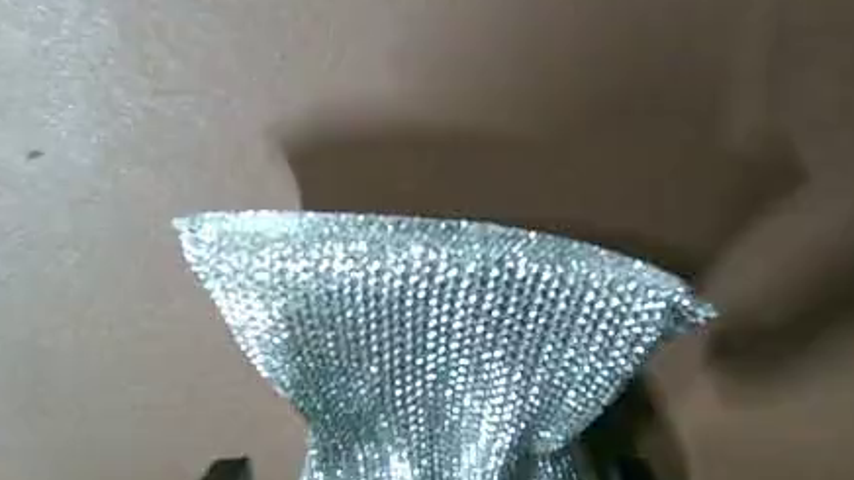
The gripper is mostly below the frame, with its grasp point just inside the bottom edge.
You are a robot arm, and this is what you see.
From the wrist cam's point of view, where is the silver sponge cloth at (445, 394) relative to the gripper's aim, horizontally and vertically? Correction is 0.2 cm right and 2.0 cm up.
